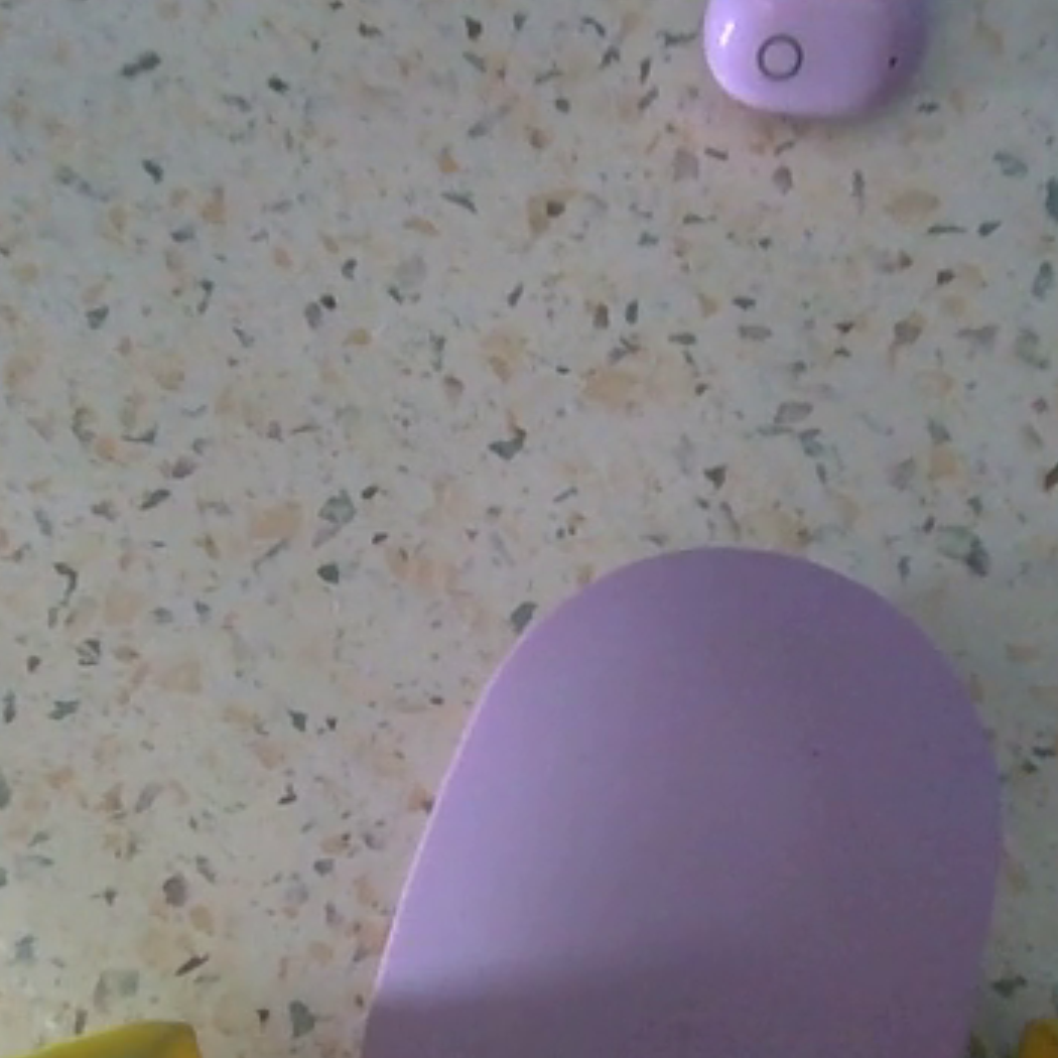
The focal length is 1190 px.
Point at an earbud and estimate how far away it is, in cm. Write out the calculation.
Position in the image: (814, 25)
Edges: (708, 12), (935, 12)
Size in the image = 935 − 708 = 227 px
Physical size ≈ 2.3 cm
Distance from the camera = focal length × physical size / size in the image = 1190 × 2.3 / 227 = 12.1 cm
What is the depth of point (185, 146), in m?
0.123
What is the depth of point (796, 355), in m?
0.116
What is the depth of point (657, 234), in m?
0.119
